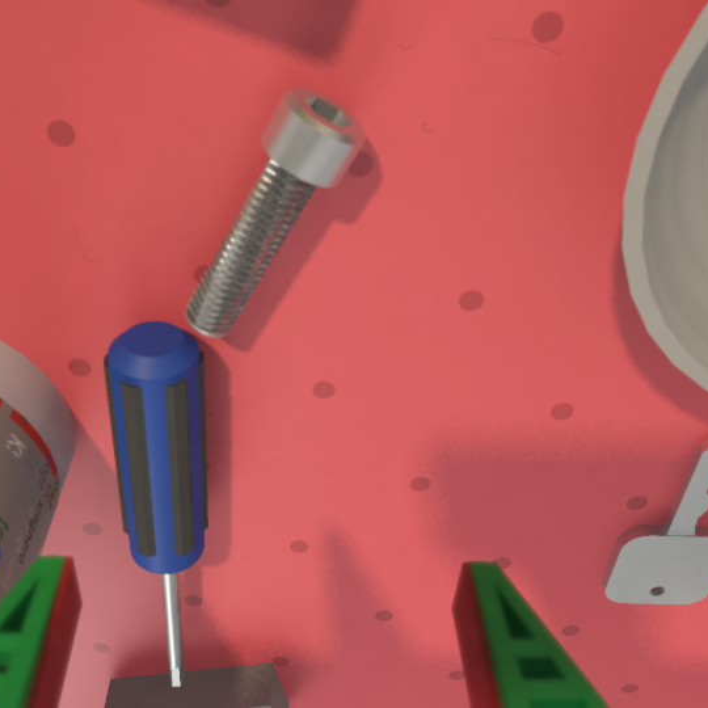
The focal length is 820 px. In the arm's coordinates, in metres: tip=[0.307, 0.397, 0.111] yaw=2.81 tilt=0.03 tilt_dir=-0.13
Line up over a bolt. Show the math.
Bolt: at (275, 201)
Where the gripper would land: (288, 237)
Error right in the image ≈ -0.003 m
Error up in the image ≈ 0.014 m
Image right, in the arm's axes = (cos(yaw), sin(yaw)) = (cos(2.81), sin(2.81)) = (-0.946, 0.326)
Image up, in the arm's axes = (-sin(yaw), cos(yaw)) = (-0.326, -0.946)
Move = error right × image right + error up × image up = -0.003 × (-0.946, 0.326) + 0.014 × (-0.326, -0.946) = (-0.002, -0.014) m
Target = tip + move = (0.307, 0.397) + (-0.002, -0.014) = (0.305, 0.383) m
Length of the move = √((-0.002)² + (-0.014)²) = 0.014 m
Lined up before the move (within 0.02 m)? 0.014 < 0.02, so yes
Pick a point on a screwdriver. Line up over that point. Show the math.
Screwdriver: at (160, 458)
Where the gripper would land: (288, 237)
Error right in the image ≈ -0.026 m
Error up in the image ≈ -0.043 m
Image right, in the arm's axes = (cos(yaw), sin(yaw)) = (cos(2.81), sin(2.81)) = (-0.946, 0.326)
Image up, in the arm's axes = (-sin(yaw), cos(yaw)) = (-0.326, -0.946)
Move = error right × image right + error up × image up = -0.026 × (-0.946, 0.326) + (-0.043) × (-0.326, -0.946) = (0.039, 0.032) m
Target = tip + move = (0.307, 0.397) + (0.039, 0.032) = (0.346, 0.429) m
Length of the move = √(0.039² + 0.032²) = 0.050 m
Lined up before the move (within 0.02 m)? 0.050 ≥ 0.02, so no
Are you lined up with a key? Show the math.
Key: at (675, 544)
Where the gripper would land: (288, 237)
Error right in the image ≈ 0.099 m
Error up in the image ≈ -0.081 m
Image right, in the arm's axes = (cos(yaw), sin(yaw)) = (cos(2.81), sin(2.81)) = (-0.946, 0.326)
Image up, in the arm's axes = (-sin(yaw), cos(yaw)) = (-0.326, -0.946)
Move = error right × image right + error up × image up = 0.099 × (-0.946, 0.326) + (-0.081) × (-0.326, -0.946) = (-0.067, 0.109) m
Target = tip + move = (0.307, 0.397) + (-0.067, 0.109) = (0.240, 0.506) m
Length of the move = √((-0.067)² + 0.109²) = 0.128 m
Lined up (within 0.02 m)? 0.128 ≥ 0.02, so no
